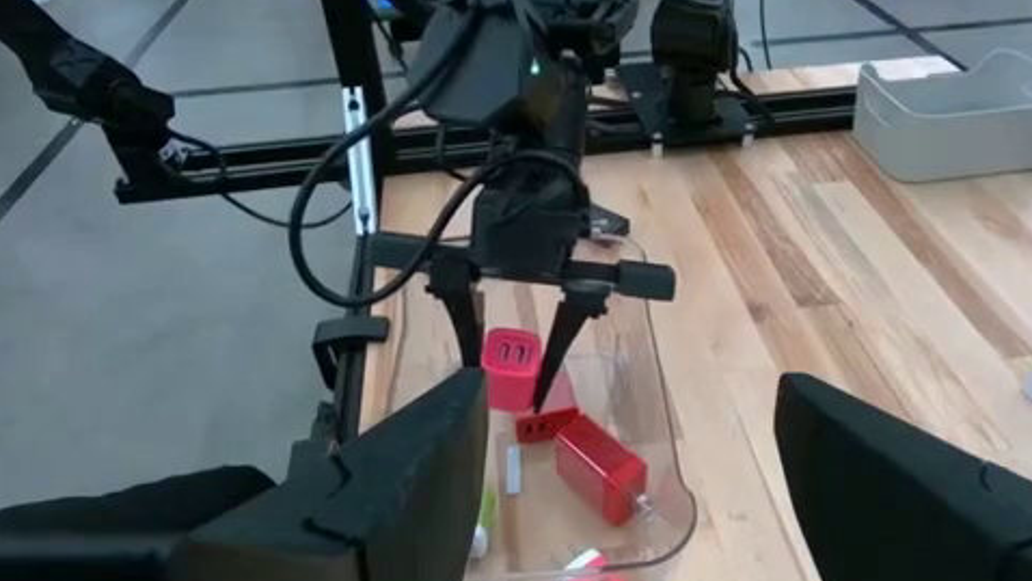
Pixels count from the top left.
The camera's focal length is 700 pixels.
Input: Looking at this photo, is the red charger block at (603, 469) or the white bin at (972, 124) farther from where the picture was taken?
Output: the white bin
Input: What size is the red charger block at (603, 469) along its longest edge?
Output: around 62 mm
Input: Report the point-to-point distance between the red charger block at (603, 469) and the white bin at (972, 124).
Output: around 547 mm
